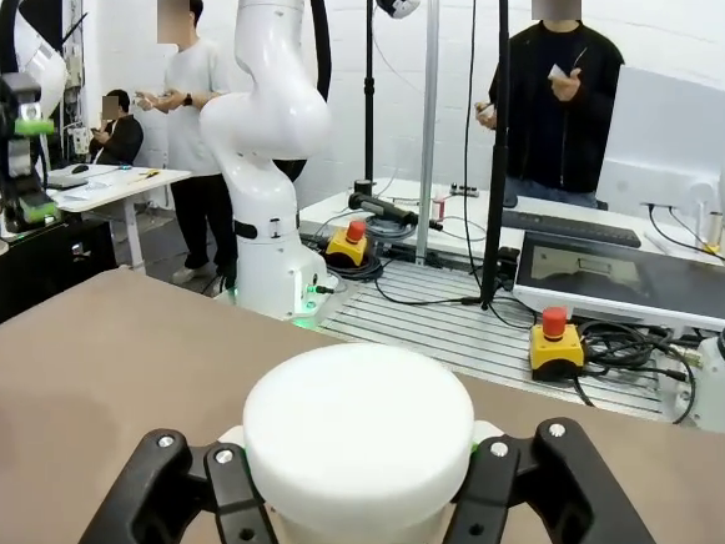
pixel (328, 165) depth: 2.92 m
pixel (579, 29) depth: 1.27 m
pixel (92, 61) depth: 3.47 m
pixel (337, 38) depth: 2.53 m
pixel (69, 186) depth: 1.70 m
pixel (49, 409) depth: 0.37 m
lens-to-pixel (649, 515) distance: 0.26 m
